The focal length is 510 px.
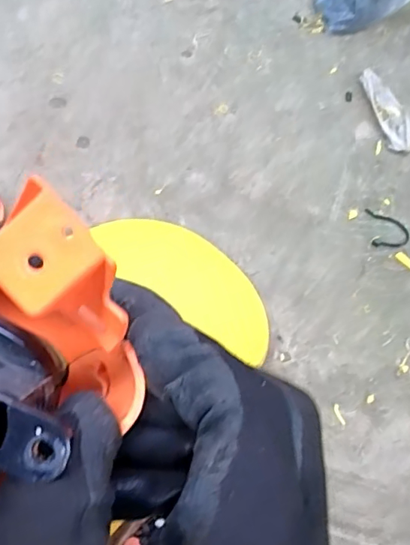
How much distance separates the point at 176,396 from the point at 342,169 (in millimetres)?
751

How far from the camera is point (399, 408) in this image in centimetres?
67.3

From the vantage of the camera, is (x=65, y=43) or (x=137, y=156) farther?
(x=65, y=43)

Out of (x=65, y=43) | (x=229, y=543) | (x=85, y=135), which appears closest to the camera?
(x=229, y=543)

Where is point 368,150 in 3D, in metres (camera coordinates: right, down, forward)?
(0.265, -0.198, 0.842)

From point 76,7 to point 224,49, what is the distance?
0.281m

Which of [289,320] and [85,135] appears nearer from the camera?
[289,320]

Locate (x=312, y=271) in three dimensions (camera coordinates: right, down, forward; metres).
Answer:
(0.156, -0.002, 0.751)

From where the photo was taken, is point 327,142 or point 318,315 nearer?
point 318,315

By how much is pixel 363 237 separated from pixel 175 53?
0.449 m

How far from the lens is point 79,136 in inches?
32.29

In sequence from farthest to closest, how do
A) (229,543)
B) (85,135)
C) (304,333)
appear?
(85,135)
(304,333)
(229,543)

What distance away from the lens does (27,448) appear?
118 millimetres

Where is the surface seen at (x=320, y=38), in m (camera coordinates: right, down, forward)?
(0.207, -0.420, 0.938)

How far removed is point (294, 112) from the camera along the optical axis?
0.868m

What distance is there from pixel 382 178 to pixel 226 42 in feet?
1.178

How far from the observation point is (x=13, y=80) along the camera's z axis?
897 mm

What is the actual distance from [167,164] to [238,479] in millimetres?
754

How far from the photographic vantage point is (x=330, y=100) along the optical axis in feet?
2.898

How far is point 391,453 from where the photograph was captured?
0.649 metres

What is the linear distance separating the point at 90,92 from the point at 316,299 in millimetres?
509

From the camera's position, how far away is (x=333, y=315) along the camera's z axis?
2.367 ft

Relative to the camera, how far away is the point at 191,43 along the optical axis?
90.4cm
